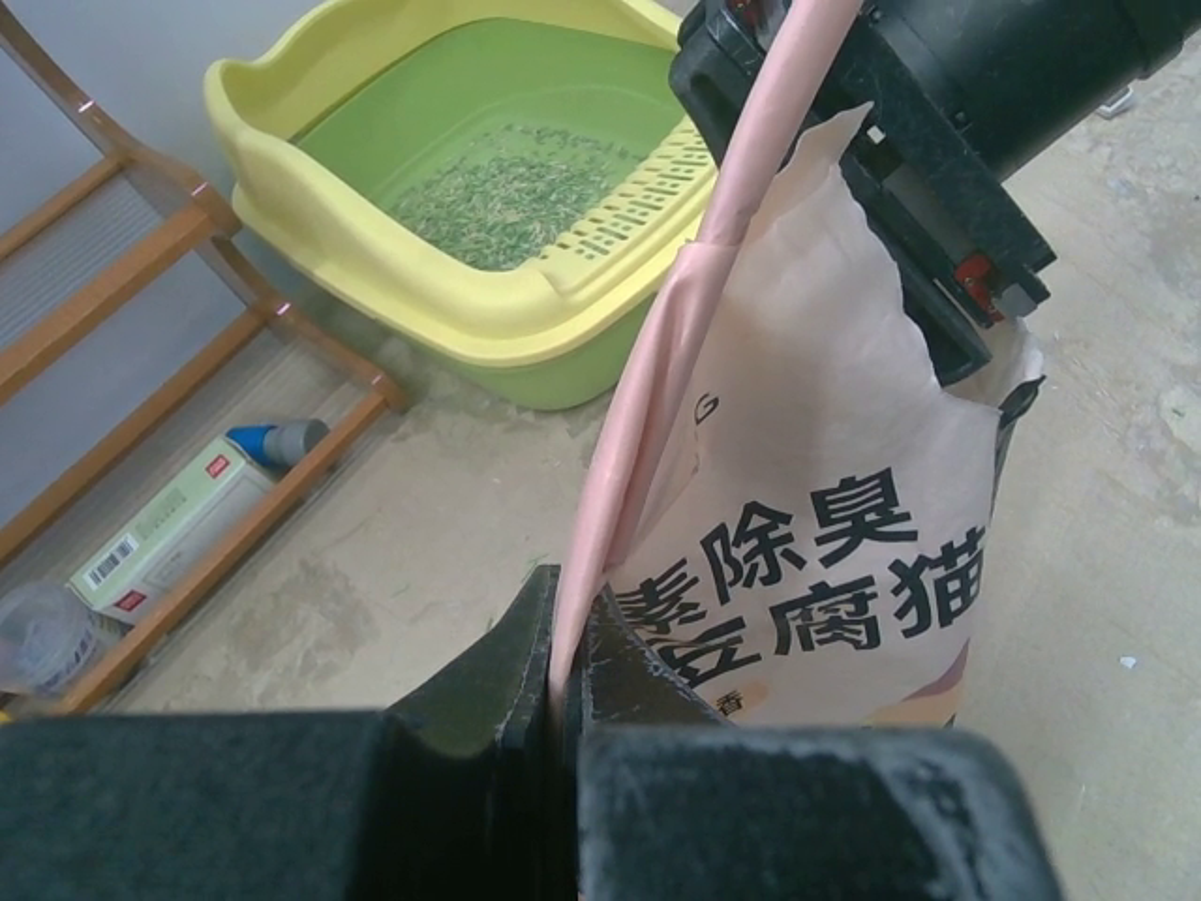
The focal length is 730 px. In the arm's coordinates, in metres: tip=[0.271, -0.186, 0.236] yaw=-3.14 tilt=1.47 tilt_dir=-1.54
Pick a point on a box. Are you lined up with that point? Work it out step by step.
Box: pixel (139, 564)
Where the gripper would land, going straight down: (718, 798)
Error right in the image ≈ -0.303 m
Error up in the image ≈ 0.123 m
Image right, in the arm's axes = (cos(yaw), sin(yaw)) = (cos(-3.14), sin(-3.14)) = (-1.000, -0.002)
Image up, in the arm's axes = (-sin(yaw), cos(yaw)) = (0.002, -1.000)
Move = error right × image right + error up × image up = -0.303 × (-1.000, -0.002) + 0.123 × (0.002, -1.000) = (0.303, -0.122) m
Goal = tip + move = (0.271, -0.186) + (0.303, -0.122) = (0.574, -0.308) m
Distance to move = √(0.303² + (-0.122)²) = 0.327 m
Lined up (within 0.02 m)? 0.327 ≥ 0.02, so no
